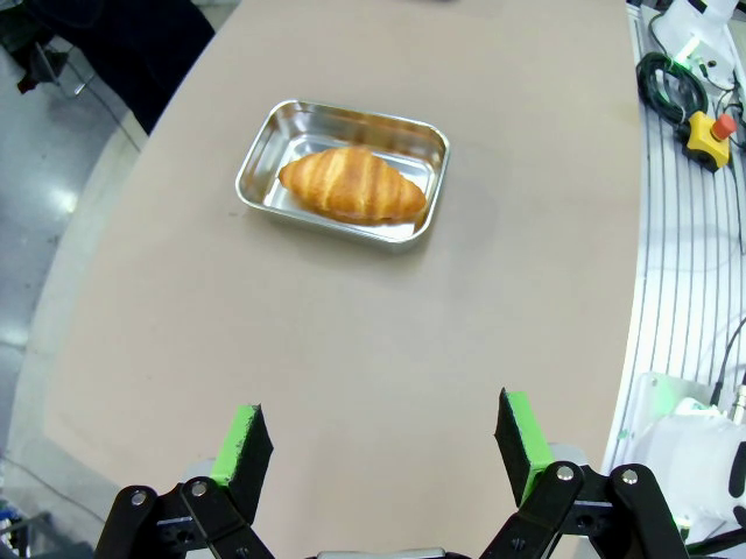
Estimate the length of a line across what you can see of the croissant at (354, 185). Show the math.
Actual span ≈ 12.9 cm
Opposite edges: (284, 185), (415, 185)
Span in the image = 415 - 284 = 131 px
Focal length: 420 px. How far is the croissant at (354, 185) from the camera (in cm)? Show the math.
Depth = focal length × actual span / span in the image = 420 × 12.9 / 131 = 41.4 cm
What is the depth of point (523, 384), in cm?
37.0
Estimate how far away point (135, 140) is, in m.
1.560
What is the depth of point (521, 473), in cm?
10.4
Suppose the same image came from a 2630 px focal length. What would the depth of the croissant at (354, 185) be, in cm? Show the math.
Depth = focal length × actual span / span in the image = 2630 × 12.9 / 131 = 259.0 cm
